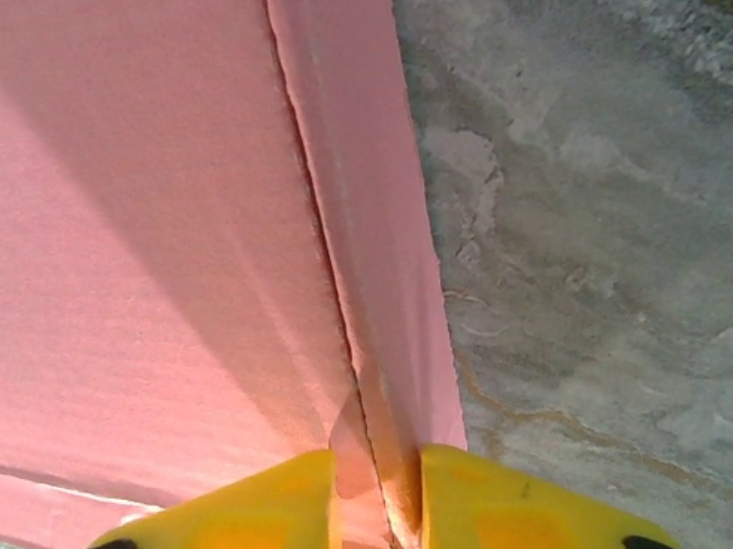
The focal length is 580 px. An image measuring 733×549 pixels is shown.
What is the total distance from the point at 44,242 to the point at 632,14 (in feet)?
0.353

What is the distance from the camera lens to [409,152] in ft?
0.306

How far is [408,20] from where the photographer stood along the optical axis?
0.285ft

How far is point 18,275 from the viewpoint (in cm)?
11.9

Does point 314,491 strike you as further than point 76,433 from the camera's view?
No

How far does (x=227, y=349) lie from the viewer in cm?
10.2

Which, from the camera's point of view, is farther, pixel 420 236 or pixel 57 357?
pixel 57 357

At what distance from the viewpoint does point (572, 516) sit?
6.8 centimetres

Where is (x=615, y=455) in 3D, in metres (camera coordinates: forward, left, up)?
(0.105, -0.045, -0.033)

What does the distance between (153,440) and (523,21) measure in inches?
4.19

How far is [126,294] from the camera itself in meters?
0.108

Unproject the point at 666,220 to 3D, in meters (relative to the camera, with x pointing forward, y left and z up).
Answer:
(0.084, -0.044, 0.008)

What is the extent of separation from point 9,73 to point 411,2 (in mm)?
68

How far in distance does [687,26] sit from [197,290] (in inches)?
3.25

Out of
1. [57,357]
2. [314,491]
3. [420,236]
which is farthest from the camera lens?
[57,357]

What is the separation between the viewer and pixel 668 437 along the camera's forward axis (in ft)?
0.325

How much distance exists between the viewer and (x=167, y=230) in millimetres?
97

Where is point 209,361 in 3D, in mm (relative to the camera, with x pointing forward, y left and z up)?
(106, 28, -16)

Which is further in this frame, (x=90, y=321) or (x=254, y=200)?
(x=90, y=321)

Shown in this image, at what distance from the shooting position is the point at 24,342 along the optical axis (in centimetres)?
12.8

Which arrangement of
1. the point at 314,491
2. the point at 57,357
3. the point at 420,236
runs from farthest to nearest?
1. the point at 57,357
2. the point at 420,236
3. the point at 314,491

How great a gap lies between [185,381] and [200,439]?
14mm
